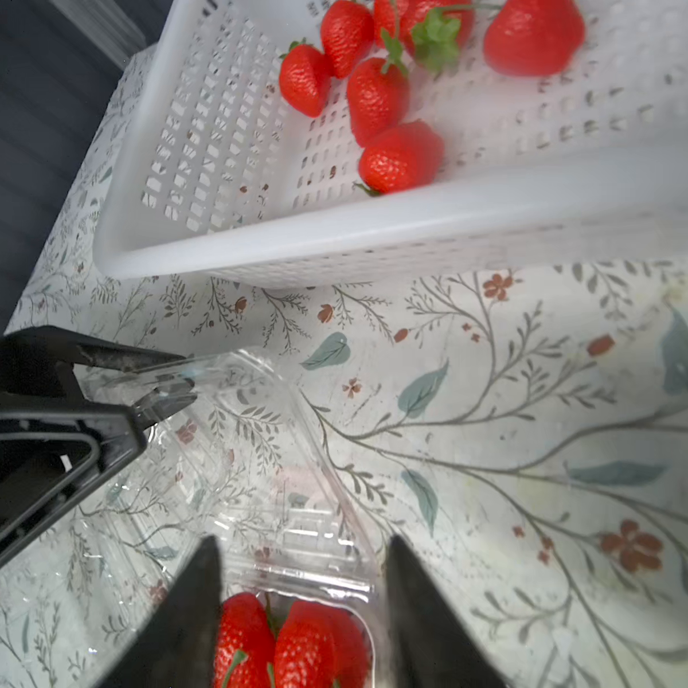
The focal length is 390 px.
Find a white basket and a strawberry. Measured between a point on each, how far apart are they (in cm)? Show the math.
White basket: pixel (605, 187), depth ≈ 8.0 cm
Strawberry: pixel (307, 67), depth ≈ 25.3 cm
Offset across the image ≈ 14.9 cm
Depth offset = 25.3 - 8.0 = 17.3 cm
Straight-line distance = √(offset across the image² + depth offset²) = √(14.9² + 17.3²) = 22.8 cm
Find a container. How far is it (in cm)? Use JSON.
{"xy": [234, 476], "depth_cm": 24.1}
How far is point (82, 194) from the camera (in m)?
0.553
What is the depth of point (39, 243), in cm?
59.0
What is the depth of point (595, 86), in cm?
18.3
